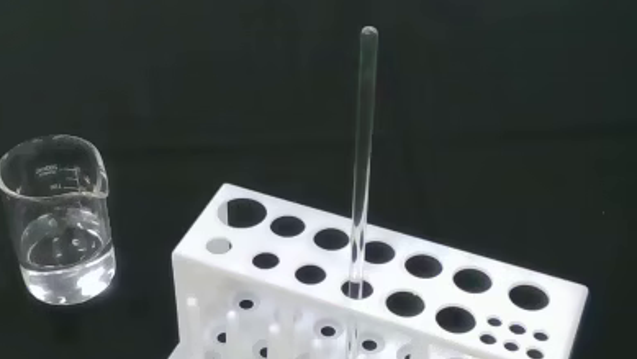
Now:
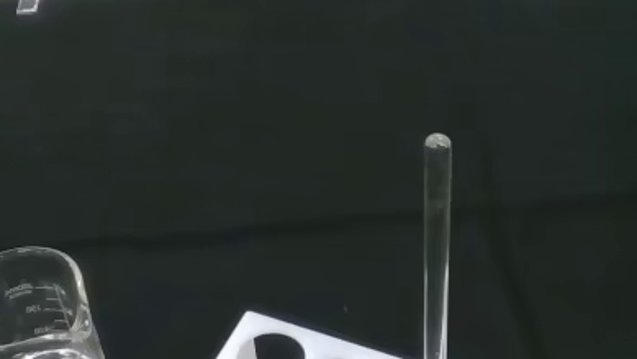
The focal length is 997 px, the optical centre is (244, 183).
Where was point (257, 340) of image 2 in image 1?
[230, 203]
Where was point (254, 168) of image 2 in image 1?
[221, 103]
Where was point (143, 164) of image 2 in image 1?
[130, 98]
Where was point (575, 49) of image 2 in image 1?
[477, 27]
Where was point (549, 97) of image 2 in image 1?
[455, 61]
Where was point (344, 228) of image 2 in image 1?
[292, 149]
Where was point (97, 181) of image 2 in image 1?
[92, 108]
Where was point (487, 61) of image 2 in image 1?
[408, 32]
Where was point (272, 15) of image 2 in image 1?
out of view
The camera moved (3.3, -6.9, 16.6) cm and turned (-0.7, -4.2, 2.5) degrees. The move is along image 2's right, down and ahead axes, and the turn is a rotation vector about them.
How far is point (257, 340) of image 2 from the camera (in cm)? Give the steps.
In image 1: (230, 203)
Lens distortion: small
Corrected for the turn = (230, 203) rotated by (0.7, 4.2, -2.5) degrees = (304, 190)
Shift in y = 190 − 340 = -150 px
Pixels from centre = 190 − 183 = 7 px
Depth = (focal length × move down − pixels from centre × move ahead) ÷ shift = (997 × (-6.9) − 7 × 16.6) ÷ (-150) = (-6879.3 − 116.2) ÷ (-150) = -6995.5 ÷ (-150) = 46.6 cm
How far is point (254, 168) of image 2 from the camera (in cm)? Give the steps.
In image 1: (221, 103)
Lens distortion: small
Corrected for the turn = (221, 103) rotated by (0.7, 4.2, -2.5) degrees = (290, 90)
Shift in y = 90 − 168 = -78 px
Pixels from centre = 90 − 183 = -93 px
Depth = (focal length × move down − pixels from centre × move ahead) ÷ shift = (997 × (-6.9) − (-93) × 16.6) ÷ (-78) = (-6879.3 − (-1543.8)) ÷ (-78) = -5335.5 ÷ (-78) = 68.4 cm
